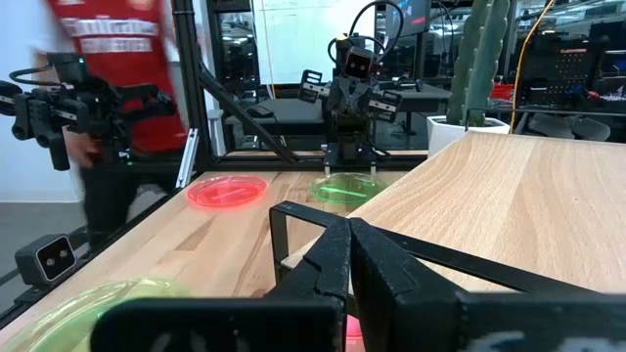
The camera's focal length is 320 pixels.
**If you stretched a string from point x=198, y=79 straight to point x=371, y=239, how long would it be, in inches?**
Around 29.0 inches, point to point.

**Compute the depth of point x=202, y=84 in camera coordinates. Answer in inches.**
About 28.5 inches from the camera.

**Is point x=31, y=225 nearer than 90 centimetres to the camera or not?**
no

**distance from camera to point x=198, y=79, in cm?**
Roughly 72.0 centimetres from the viewpoint.

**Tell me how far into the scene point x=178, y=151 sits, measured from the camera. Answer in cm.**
Point x=178, y=151 sits about 88.1 centimetres away.

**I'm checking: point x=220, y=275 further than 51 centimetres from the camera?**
no

